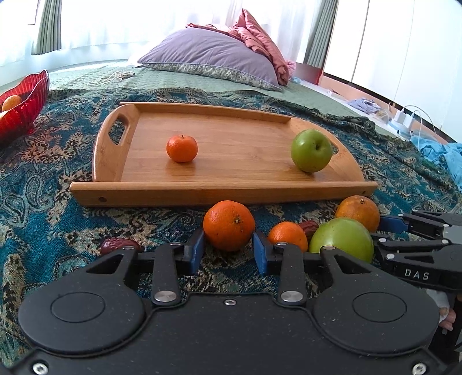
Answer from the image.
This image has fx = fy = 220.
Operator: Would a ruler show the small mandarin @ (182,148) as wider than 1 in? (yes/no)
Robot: yes
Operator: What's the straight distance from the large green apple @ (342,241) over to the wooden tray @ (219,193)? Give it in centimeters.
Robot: 11.1 cm
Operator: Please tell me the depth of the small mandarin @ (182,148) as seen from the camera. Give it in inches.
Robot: 9.1 in
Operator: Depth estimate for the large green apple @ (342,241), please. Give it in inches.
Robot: 5.2 in
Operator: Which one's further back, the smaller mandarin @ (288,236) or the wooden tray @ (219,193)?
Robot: the wooden tray
